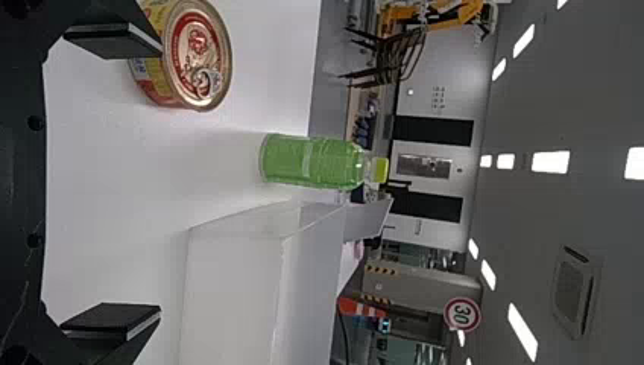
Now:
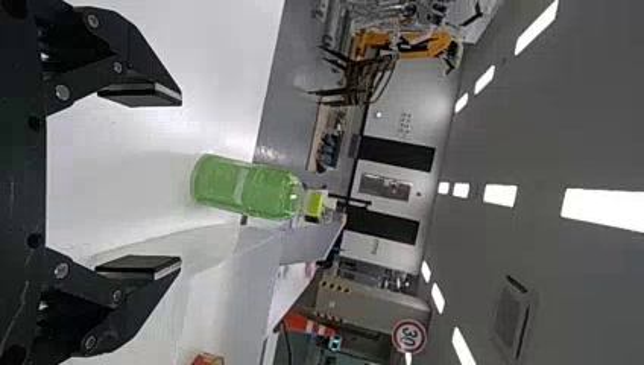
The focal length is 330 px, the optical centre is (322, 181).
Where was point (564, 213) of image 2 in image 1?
[628, 175]
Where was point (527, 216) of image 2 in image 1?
[584, 182]
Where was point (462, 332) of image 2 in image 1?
[517, 307]
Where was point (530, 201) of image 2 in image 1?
[586, 165]
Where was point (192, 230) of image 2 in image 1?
[263, 207]
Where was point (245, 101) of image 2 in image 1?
[297, 80]
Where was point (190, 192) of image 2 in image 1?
[260, 170]
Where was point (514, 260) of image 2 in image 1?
[571, 230]
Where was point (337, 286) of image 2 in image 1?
[383, 269]
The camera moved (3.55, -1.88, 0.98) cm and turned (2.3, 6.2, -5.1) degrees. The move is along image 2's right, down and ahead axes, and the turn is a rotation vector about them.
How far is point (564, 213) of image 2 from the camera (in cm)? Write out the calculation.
Match in image 1: (628, 175)
Lens distortion: small
Without the rotation = (628, 175) rotated by (-2.3, -6.2, 5.1) degrees = (567, 212)
Disparity in x = 567 - 564 = 3 px, too small to triangulate
Estimated depth ≈ 305.2 cm
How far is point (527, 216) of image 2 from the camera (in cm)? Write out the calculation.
Match in image 1: (584, 182)
Lens distortion: small
Without the rotation = (584, 182) rotated by (-2.3, -6.2, 5.1) degrees = (529, 215)
Disparity in x = 529 - 527 = 2 px, too small to triangulate
Estimated depth ≈ 383.0 cm
